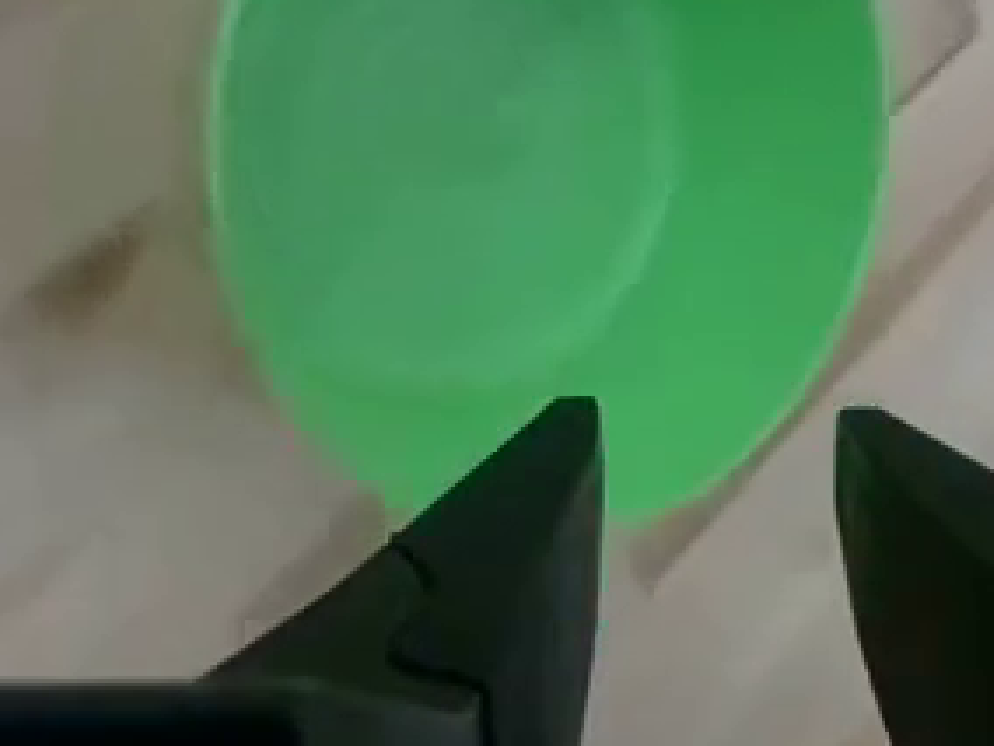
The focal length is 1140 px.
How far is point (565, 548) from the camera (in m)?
0.08
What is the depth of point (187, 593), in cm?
18.8
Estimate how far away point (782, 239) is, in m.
0.21
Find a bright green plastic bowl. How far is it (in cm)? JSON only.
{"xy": [551, 106], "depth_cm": 22.0}
